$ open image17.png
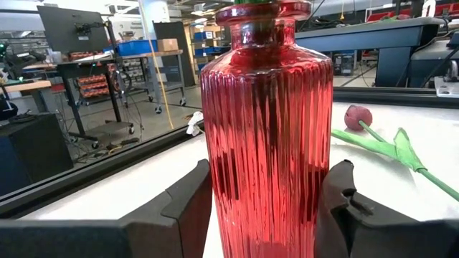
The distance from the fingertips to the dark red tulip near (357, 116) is 24.5 cm.
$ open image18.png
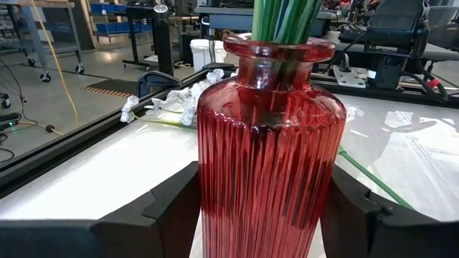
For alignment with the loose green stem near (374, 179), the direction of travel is right.
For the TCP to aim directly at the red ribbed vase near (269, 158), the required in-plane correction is 0.1 cm right and 2.4 cm up.
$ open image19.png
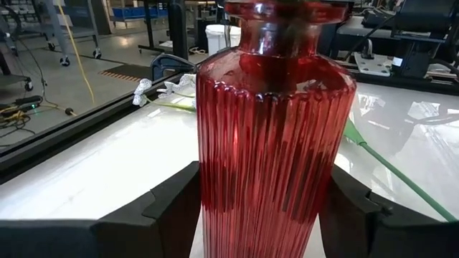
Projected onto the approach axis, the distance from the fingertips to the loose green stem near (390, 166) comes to 8.3 cm.
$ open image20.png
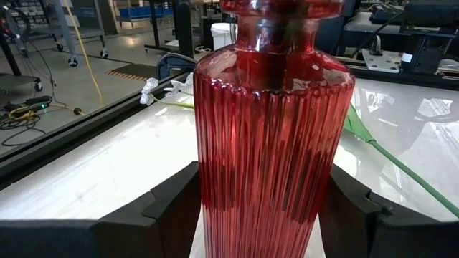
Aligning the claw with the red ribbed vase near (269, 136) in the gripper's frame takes 0.1 cm right and 3.1 cm up.
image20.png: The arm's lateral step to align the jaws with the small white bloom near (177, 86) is 8.5 cm left.
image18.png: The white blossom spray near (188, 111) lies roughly 20.2 cm from the fingertips.
